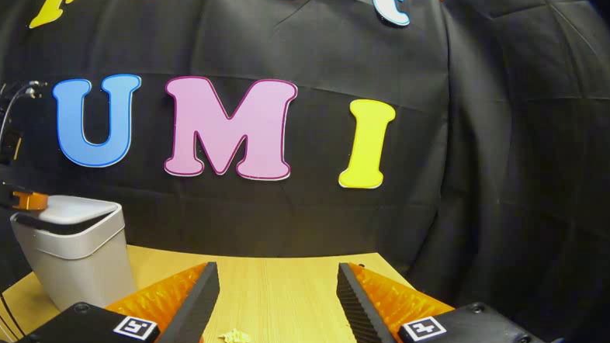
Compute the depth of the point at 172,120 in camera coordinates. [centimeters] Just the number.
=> 60.6
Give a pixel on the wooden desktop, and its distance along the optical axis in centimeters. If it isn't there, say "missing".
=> 275,285, 65.5 centimetres
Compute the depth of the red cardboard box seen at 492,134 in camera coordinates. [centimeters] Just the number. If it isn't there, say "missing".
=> missing
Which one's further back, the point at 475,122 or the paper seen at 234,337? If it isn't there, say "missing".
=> point at 475,122
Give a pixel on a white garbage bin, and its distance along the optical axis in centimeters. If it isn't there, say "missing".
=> 77,261, 25.8 centimetres
